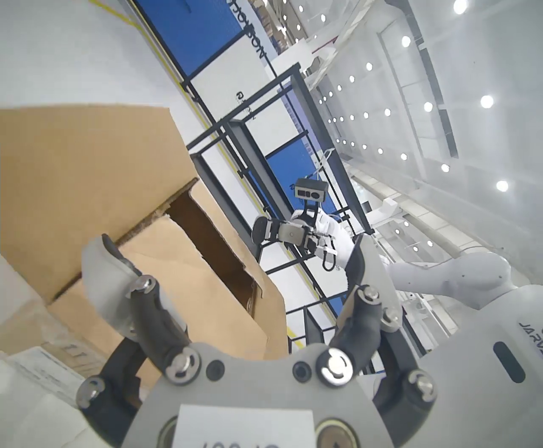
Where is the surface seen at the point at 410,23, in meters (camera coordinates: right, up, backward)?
(3.119, 4.206, -3.695)

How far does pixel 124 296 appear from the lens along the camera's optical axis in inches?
3.06

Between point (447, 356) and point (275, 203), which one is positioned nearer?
point (447, 356)

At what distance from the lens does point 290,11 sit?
15.834 feet

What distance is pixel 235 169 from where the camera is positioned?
3.232m

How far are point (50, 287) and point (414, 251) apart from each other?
6.695 meters

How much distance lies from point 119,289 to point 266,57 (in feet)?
10.582

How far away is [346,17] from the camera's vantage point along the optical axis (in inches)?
173.22

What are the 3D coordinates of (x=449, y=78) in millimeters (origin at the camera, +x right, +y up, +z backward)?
(3853, 3016, -3708)

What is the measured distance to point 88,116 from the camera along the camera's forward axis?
17.1 centimetres

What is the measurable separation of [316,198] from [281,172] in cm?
278.7

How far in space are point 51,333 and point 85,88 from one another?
1748mm

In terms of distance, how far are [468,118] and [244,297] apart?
5.961 meters

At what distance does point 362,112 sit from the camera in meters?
5.894

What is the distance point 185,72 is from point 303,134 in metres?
1.762

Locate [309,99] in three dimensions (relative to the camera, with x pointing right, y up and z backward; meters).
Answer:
(0.197, 0.498, -0.772)

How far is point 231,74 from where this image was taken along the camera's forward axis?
2.521m

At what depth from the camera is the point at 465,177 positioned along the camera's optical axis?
443.8 cm

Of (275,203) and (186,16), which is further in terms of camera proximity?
(186,16)

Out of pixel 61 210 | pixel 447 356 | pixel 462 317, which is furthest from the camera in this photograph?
pixel 462 317

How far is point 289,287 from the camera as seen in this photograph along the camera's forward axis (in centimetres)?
278.1

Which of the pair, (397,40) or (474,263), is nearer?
(474,263)

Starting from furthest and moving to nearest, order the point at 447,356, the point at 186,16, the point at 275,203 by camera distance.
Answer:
the point at 186,16, the point at 275,203, the point at 447,356
